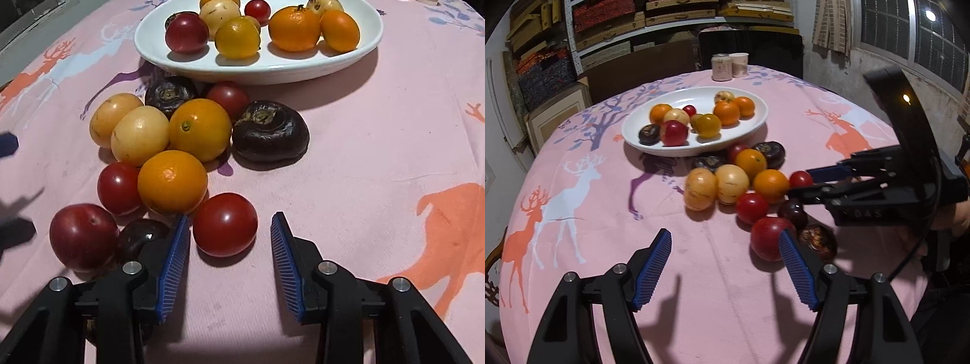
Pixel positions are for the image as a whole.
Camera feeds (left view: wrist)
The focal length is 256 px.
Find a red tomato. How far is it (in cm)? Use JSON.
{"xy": [225, 224], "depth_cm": 10.9}
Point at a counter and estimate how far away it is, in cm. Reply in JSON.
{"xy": [373, 163], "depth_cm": 13.7}
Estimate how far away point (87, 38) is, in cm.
34.4
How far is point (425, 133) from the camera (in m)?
0.141
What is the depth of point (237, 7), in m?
0.230
